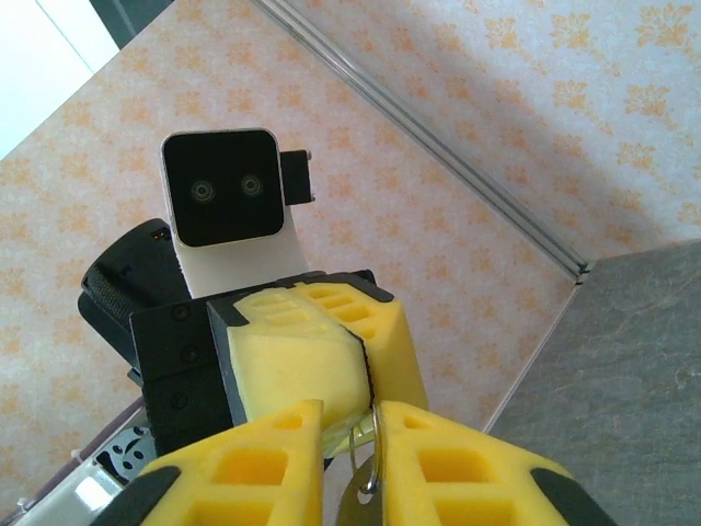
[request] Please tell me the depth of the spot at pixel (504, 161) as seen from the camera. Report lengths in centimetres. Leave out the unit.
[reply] 78.3
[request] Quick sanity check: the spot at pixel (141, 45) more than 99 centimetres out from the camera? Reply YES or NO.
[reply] NO
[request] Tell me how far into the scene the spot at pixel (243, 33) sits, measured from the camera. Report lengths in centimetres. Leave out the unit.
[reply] 82.0
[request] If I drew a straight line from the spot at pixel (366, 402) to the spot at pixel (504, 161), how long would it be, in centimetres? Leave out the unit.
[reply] 77.0
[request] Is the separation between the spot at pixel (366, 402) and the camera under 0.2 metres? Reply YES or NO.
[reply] YES
